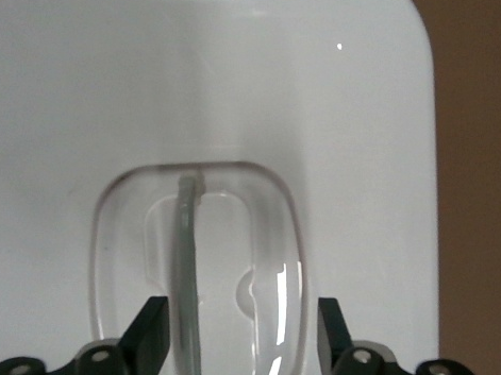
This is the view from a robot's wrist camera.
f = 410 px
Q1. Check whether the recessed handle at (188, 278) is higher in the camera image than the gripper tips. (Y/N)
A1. Y.

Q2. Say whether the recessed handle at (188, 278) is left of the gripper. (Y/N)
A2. Y

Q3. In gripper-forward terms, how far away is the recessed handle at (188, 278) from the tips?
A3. That'd be 0.9 in.

